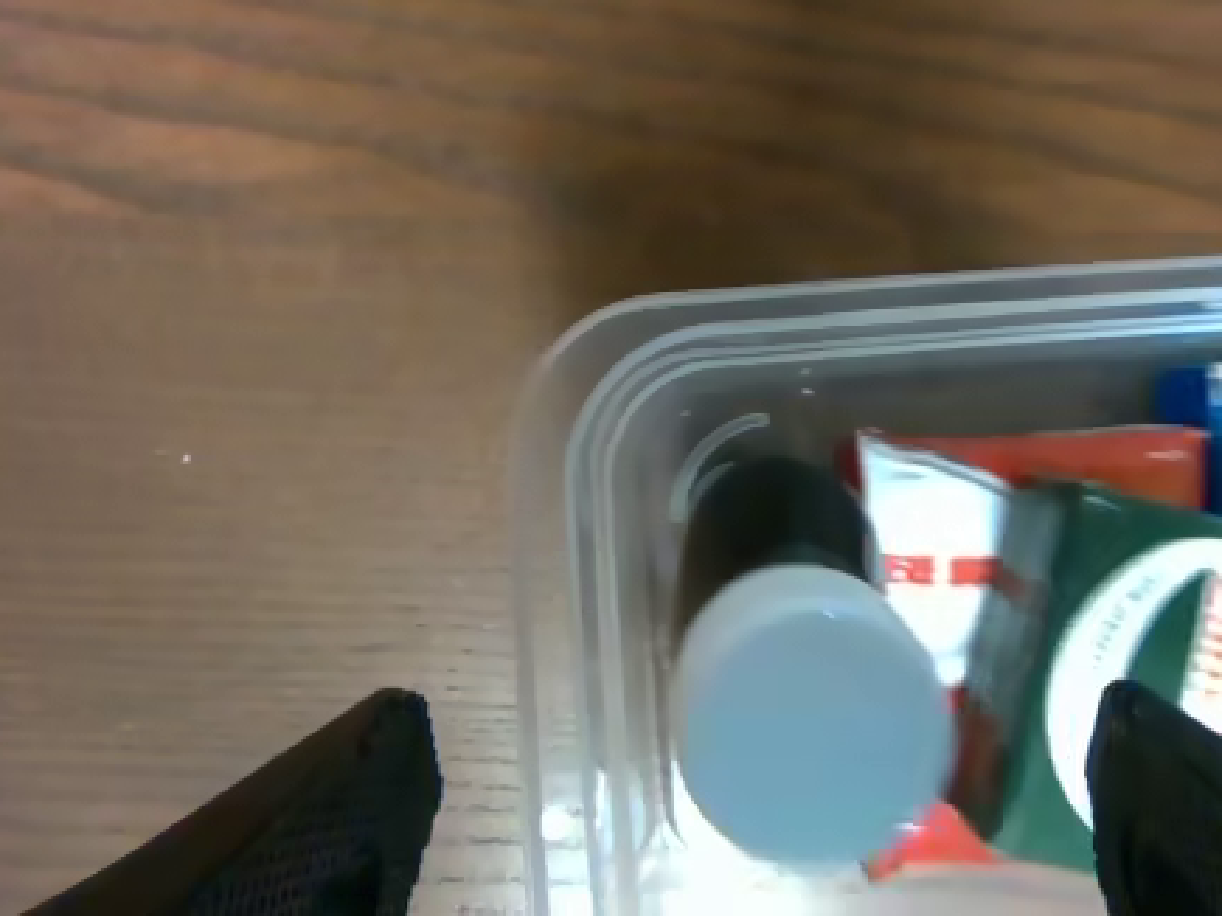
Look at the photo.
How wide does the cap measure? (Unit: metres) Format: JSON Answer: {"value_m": 0.031}
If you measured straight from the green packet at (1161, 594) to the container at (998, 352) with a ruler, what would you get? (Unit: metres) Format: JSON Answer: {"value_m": 0.077}
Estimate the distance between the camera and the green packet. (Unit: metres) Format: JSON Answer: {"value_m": 0.160}
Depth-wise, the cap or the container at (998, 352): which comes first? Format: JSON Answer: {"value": "cap"}
